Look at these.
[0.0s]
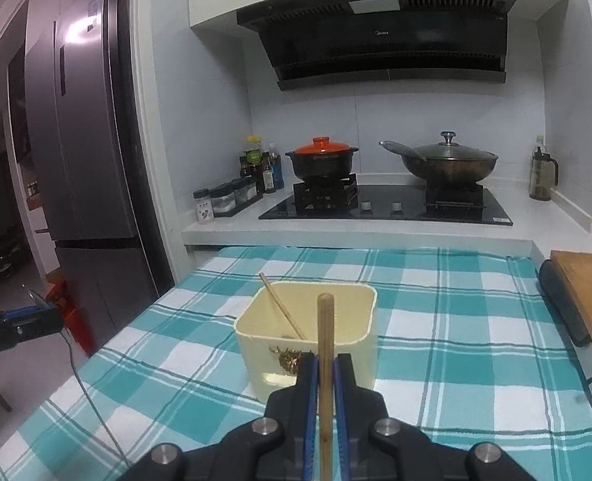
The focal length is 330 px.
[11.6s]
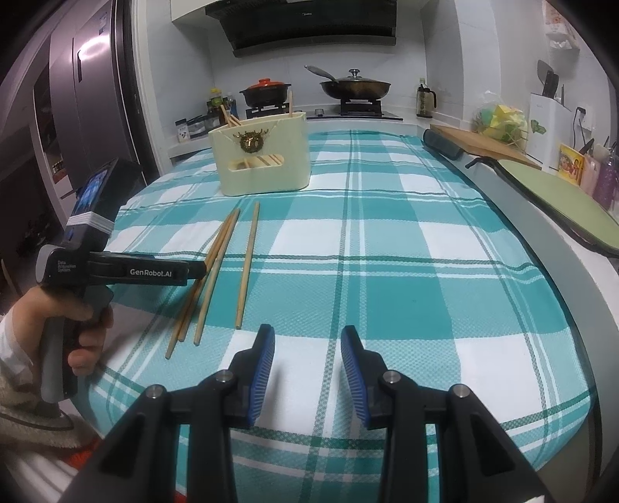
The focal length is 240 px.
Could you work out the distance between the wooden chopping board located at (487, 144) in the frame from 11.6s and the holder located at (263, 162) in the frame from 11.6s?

49.5 centimetres

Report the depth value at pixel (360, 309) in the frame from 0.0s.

42.8 centimetres

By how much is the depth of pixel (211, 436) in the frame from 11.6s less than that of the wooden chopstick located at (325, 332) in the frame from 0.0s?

7.1 centimetres

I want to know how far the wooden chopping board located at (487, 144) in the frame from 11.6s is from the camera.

36.6 centimetres

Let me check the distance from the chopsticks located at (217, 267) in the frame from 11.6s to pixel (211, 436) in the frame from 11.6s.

21.4 centimetres

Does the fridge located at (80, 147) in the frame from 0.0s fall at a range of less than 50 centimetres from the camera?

No

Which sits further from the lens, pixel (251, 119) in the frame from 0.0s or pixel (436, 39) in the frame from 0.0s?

Pixel (251, 119) in the frame from 0.0s

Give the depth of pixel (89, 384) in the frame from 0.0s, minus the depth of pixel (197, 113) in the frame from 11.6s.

-52.2 centimetres

